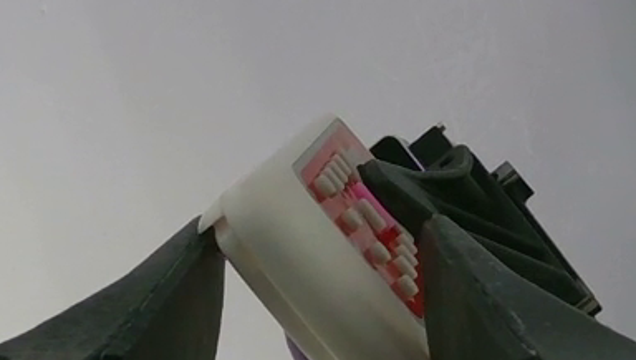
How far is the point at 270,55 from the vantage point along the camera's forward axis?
2.376 ft

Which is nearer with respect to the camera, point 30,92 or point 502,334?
point 502,334

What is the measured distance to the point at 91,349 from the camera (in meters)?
0.082

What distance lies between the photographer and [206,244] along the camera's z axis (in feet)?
0.419

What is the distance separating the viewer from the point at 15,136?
74.5cm

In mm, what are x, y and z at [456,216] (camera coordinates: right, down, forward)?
(46, 12, 239)

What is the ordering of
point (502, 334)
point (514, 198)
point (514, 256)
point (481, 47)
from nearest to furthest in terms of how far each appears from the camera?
point (502, 334) → point (514, 256) → point (514, 198) → point (481, 47)

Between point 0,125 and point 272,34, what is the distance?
29.9 centimetres

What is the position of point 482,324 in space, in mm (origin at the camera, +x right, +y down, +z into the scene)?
(21, 18, 93)

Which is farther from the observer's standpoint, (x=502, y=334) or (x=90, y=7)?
(x=90, y=7)

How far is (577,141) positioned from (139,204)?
448 millimetres

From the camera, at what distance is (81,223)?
2.451 feet

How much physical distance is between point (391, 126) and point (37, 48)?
374 mm

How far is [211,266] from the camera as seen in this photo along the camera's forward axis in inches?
5.20

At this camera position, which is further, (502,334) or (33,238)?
(33,238)

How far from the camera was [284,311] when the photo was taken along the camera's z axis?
0.125 metres

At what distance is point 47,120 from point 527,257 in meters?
0.626

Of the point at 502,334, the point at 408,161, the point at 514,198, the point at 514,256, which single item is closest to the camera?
the point at 502,334

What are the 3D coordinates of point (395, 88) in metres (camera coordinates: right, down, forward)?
(0.078, -0.092, 0.719)

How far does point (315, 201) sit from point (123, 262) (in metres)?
0.651

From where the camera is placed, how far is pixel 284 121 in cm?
72.8

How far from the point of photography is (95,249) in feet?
2.455

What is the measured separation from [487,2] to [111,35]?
38.4 centimetres
